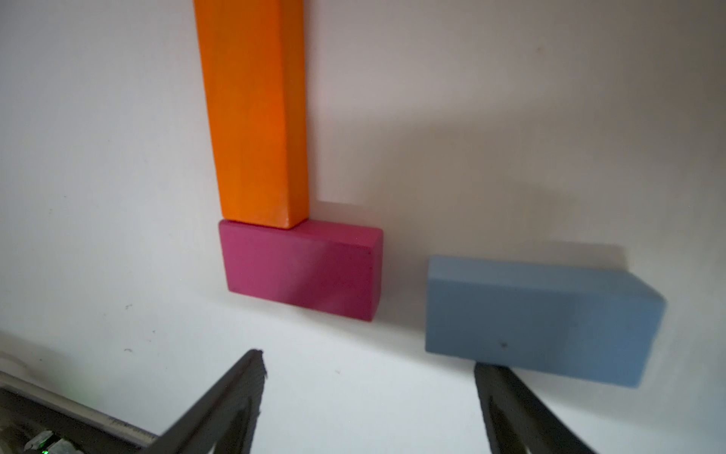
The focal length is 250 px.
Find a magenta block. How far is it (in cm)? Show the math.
Position in the image: (303, 269)
Edges: (293, 304), (304, 220)
Size in the image = √((304 - 293)² + (304 - 220)²) = 85 px
Real size ≈ 3.0 cm
Depth = focal length × real size / size in the image = 250 × 3.0 / 85 = 8.8 cm
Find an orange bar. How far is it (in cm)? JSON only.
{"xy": [251, 113], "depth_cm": 8.2}
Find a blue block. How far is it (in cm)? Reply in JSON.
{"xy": [539, 319], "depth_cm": 7.5}
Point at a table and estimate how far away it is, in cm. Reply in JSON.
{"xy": [118, 197], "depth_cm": 12.1}
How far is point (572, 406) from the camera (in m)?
0.095
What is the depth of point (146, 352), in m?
0.148
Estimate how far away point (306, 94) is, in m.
0.088
